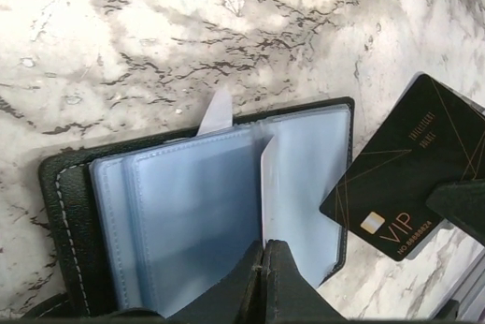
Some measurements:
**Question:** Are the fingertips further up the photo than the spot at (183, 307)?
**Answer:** yes

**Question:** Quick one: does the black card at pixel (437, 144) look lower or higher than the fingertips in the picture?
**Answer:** higher

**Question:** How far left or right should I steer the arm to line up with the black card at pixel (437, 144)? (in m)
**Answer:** 0.078 meters to the right

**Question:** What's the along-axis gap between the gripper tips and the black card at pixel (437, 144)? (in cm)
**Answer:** about 5.8 centimeters

